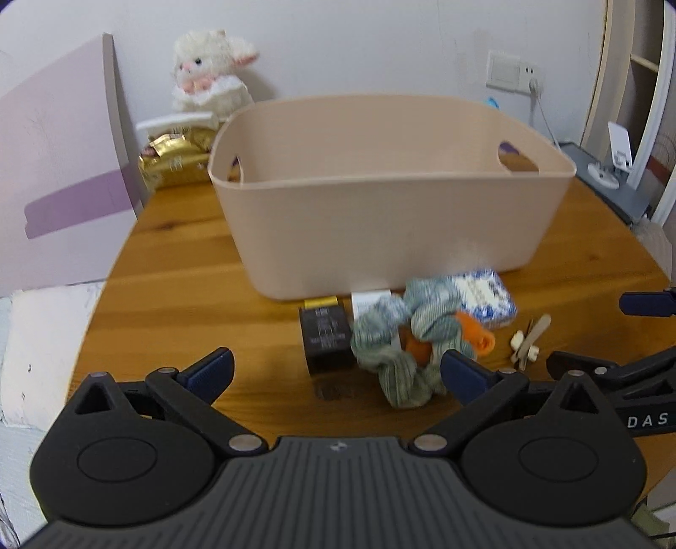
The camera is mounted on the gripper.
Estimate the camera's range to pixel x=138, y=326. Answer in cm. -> 24.0 centimeters.
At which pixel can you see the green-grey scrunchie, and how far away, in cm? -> x=402, y=338, 19.4 centimeters
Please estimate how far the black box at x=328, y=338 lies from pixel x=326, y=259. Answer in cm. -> 5.2 centimeters.
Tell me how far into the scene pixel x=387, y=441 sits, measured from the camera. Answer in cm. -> 6.0 centimeters.
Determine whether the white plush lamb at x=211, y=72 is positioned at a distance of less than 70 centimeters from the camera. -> Yep.
